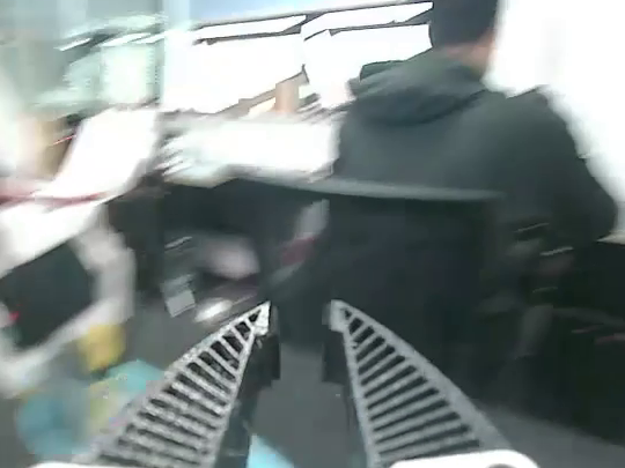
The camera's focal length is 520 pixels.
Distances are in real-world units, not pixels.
Say how far the spot at (399, 214) is from the spot at (273, 432). A rough figure will do.
Answer:
37 cm
Is the spot at (273, 432) farther from the camera than the spot at (399, 214), or is it the other way around?
Answer:
The spot at (399, 214)
So how far away from us is the spot at (593, 114) in this picture? A rough figure will do.
Answer:
158 cm
Order the spot at (596, 457) and the spot at (449, 439) by distance to the camera: which is closest?
Answer:
The spot at (449, 439)
Is the spot at (605, 127) less than 100 cm from the camera? Yes or no?
Answer:
No
does the camera sit more than 70 cm from the spot at (610, 145)
Yes or no?
Answer:
Yes
